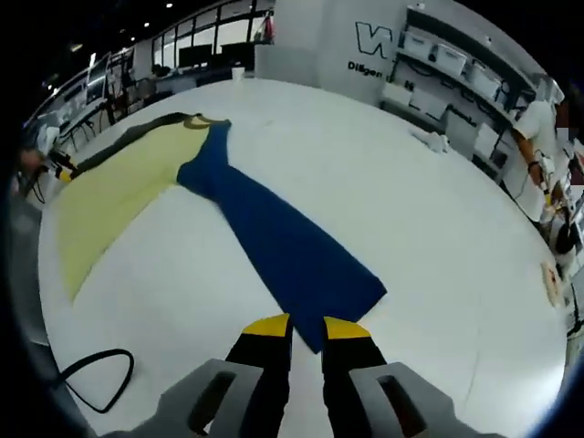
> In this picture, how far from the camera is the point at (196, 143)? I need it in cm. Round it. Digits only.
29
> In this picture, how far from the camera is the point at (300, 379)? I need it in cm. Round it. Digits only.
12
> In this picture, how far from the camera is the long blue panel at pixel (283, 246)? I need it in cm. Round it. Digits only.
19
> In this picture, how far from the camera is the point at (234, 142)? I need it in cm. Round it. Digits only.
31
